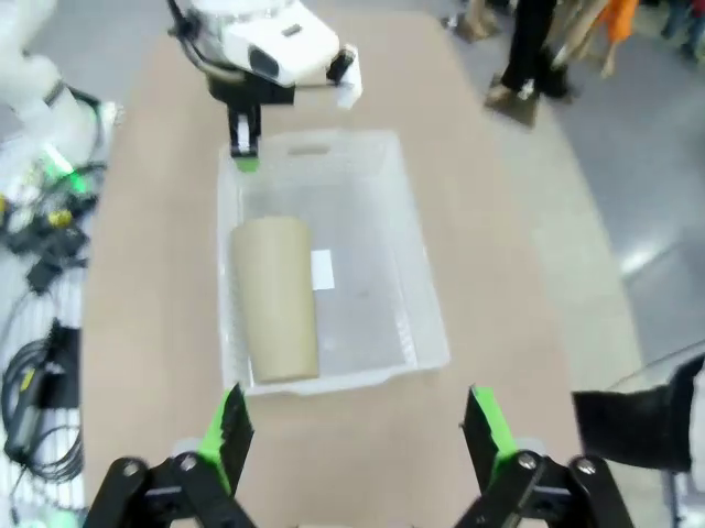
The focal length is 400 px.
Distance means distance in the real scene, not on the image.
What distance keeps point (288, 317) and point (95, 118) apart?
68.5cm

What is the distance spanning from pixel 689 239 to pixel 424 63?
6.534 feet

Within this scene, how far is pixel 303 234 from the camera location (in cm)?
39.8

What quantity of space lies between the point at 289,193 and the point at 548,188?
1.497 m

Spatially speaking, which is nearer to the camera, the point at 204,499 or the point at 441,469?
the point at 204,499

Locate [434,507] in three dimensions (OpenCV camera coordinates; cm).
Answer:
(8.6, 24.7, 37.3)

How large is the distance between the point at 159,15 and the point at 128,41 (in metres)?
0.288

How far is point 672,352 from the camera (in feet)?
4.505

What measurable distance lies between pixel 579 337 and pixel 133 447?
1.507 meters

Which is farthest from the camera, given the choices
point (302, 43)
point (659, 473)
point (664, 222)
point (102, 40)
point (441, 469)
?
point (102, 40)

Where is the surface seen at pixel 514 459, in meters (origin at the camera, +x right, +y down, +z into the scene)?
(0.042, 0.048, 0.091)

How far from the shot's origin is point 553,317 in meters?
0.465

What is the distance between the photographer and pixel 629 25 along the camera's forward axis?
1.699 metres

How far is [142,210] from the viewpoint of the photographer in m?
0.477

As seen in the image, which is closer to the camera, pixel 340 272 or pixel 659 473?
pixel 340 272

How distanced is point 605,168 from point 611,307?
2.509 feet

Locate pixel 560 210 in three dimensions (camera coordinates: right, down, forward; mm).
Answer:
(904, -294, 1577)

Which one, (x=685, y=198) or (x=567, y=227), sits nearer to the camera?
(x=567, y=227)

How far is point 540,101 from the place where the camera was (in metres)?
1.830

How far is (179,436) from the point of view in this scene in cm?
38.0

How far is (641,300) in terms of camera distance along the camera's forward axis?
1.456 m

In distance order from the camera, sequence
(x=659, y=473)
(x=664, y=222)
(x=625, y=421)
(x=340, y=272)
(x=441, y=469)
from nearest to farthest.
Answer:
(x=441, y=469), (x=340, y=272), (x=625, y=421), (x=659, y=473), (x=664, y=222)

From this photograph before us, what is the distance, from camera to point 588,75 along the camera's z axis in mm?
1993
